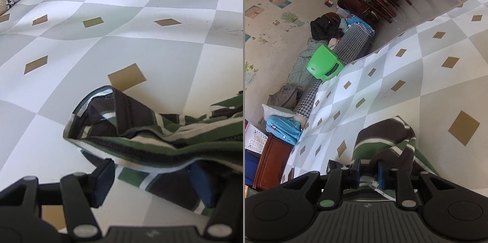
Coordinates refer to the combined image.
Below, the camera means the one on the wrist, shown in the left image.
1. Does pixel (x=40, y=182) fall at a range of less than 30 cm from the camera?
Yes.
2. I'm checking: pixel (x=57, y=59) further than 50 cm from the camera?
No.
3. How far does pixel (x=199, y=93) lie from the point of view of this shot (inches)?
~10.0 in.
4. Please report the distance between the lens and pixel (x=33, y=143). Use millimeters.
~257 mm.
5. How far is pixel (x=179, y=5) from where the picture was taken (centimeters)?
~46.8 cm.
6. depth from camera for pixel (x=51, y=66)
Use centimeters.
~34.6 cm.
